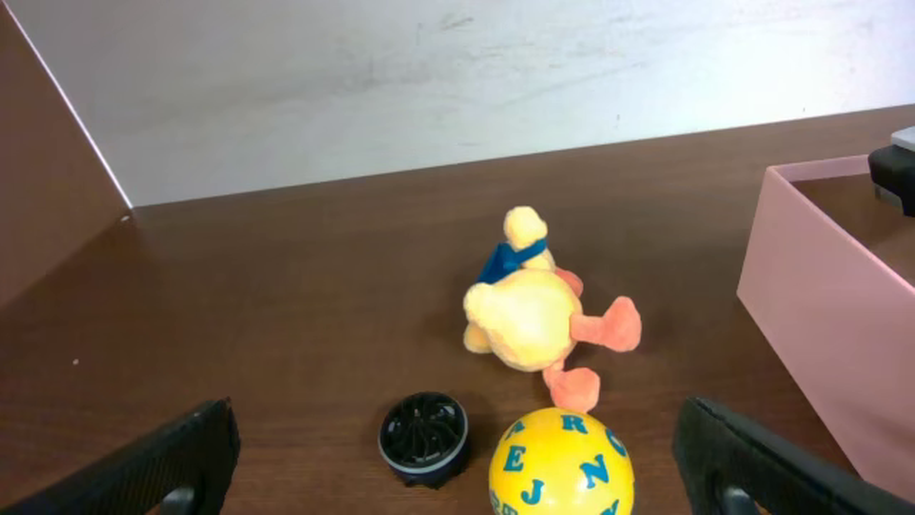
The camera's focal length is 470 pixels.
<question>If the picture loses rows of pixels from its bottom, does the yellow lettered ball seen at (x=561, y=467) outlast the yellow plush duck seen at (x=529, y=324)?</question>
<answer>no</answer>
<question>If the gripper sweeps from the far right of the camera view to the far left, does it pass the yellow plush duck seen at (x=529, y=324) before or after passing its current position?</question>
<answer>before</answer>
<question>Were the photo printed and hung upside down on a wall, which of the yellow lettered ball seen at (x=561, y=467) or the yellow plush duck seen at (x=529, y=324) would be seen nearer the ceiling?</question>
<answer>the yellow lettered ball</answer>
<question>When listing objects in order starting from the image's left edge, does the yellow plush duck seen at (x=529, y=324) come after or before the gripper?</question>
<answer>after</answer>
